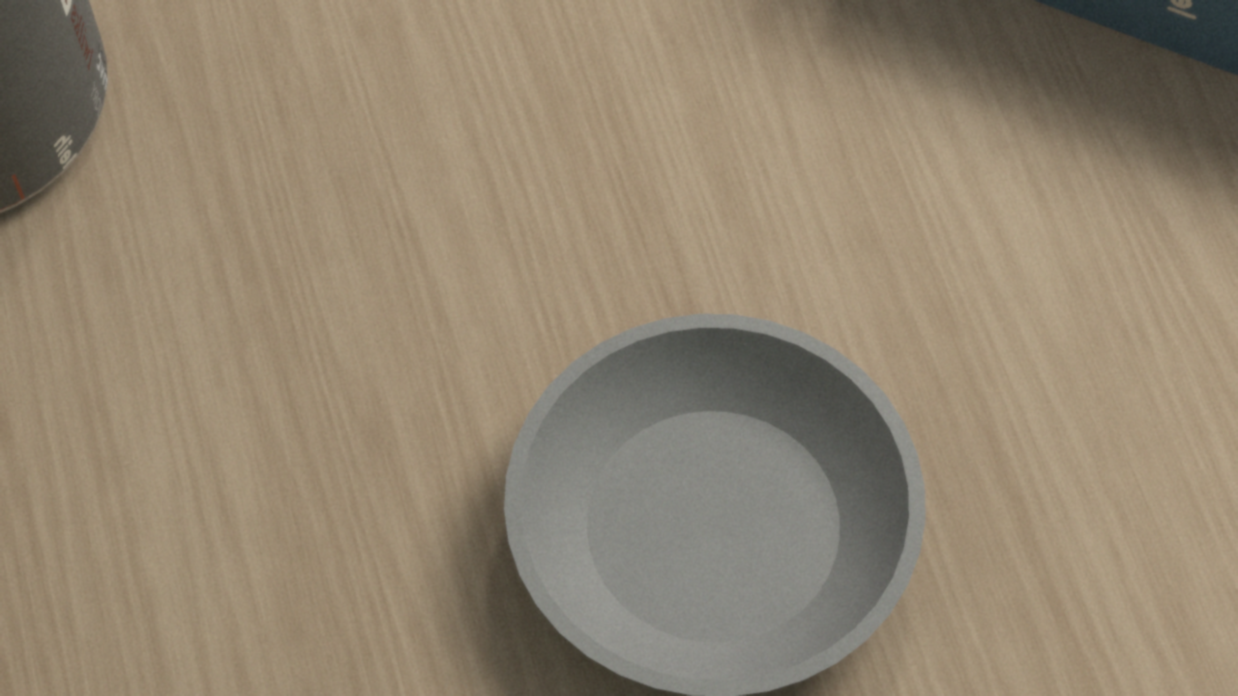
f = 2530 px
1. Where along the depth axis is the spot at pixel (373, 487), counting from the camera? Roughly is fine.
479 mm
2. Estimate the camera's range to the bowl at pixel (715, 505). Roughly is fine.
472 mm
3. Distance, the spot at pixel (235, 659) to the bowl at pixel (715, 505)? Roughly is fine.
93 mm
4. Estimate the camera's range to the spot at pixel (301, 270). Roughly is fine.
502 mm
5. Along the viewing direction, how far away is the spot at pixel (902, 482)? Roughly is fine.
462 mm
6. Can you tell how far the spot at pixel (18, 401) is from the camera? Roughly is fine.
489 mm
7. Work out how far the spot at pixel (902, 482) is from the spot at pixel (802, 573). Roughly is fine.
25 mm
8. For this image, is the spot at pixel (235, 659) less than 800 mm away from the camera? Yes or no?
Yes
